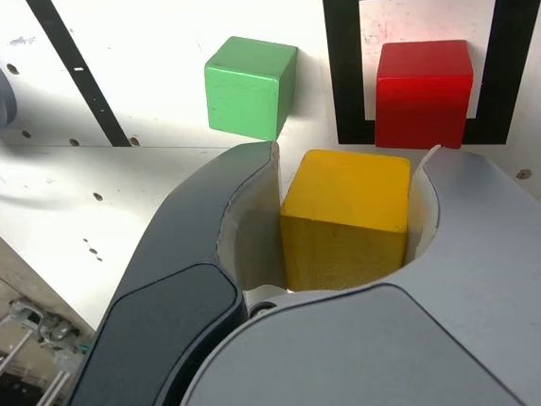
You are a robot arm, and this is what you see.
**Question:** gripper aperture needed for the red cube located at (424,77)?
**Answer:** 3.9 cm.

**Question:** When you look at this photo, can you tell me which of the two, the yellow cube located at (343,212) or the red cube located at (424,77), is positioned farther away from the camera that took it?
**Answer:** The red cube.

